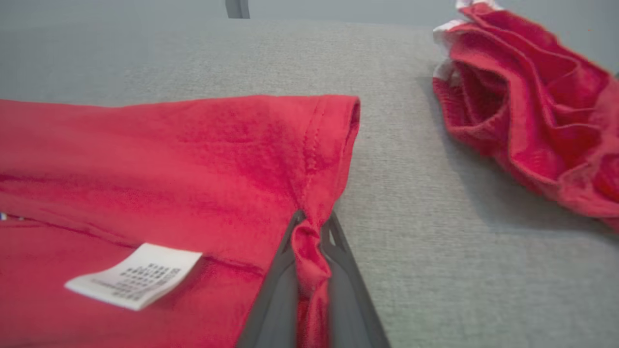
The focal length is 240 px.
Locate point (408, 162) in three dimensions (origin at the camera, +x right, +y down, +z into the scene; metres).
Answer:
(0.061, -0.018, 0.144)

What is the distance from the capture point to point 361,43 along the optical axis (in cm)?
24.8

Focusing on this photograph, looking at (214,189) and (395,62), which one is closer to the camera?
(214,189)

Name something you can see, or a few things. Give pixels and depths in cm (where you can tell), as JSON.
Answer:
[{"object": "hem", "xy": [310, 241], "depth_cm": 8.3}, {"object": "care label", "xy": [133, 275]}]

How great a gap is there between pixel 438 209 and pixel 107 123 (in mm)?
199

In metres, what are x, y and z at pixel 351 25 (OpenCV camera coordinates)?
(0.055, -0.206, 0.290)

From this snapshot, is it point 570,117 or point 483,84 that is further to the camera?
point 483,84

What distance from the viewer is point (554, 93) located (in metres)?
0.105

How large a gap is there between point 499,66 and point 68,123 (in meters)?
0.249

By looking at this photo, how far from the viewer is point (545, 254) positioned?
11.6 cm

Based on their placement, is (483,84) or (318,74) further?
(318,74)

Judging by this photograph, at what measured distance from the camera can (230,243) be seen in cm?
10.7

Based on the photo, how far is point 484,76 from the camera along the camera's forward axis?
0.134 metres

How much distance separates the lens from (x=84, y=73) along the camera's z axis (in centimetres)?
19.7

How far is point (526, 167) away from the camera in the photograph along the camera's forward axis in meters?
0.102

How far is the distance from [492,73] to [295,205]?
0.131 metres

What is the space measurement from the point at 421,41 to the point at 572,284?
0.855 feet

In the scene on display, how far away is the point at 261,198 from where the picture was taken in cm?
11.6
